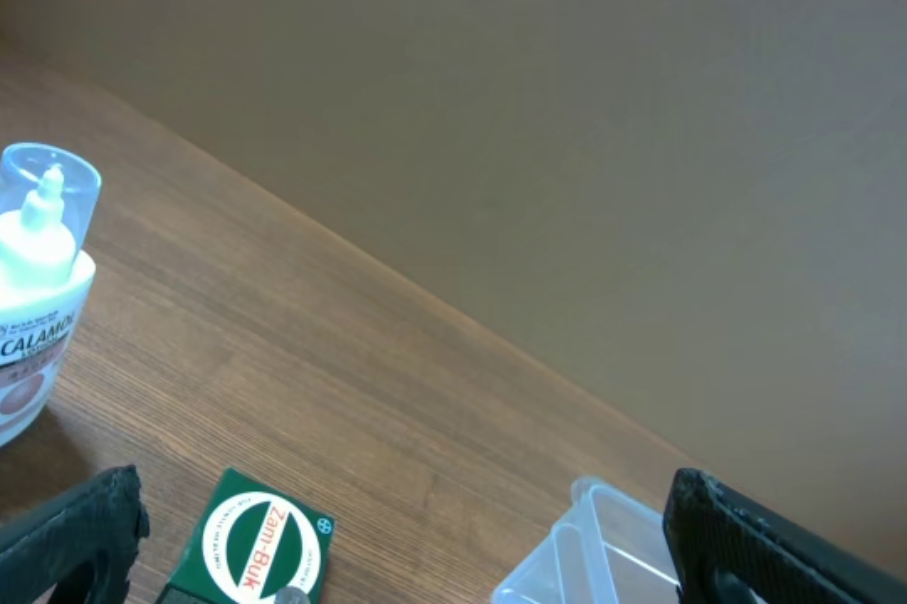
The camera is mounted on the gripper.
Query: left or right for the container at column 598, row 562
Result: right
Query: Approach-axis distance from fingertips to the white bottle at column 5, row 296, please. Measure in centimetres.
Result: 9.7 centimetres
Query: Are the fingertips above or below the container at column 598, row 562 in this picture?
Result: above
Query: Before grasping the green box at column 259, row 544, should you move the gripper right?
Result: no
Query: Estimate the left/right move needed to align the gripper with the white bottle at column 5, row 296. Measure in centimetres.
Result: left: 13.8 centimetres
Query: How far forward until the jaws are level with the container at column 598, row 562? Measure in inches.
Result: 3.8 inches
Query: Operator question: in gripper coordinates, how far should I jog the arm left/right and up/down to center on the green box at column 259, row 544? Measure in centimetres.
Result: left: 6.5 centimetres, then down: 12.9 centimetres
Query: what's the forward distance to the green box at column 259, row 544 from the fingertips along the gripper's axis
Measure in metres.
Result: 0.097 metres
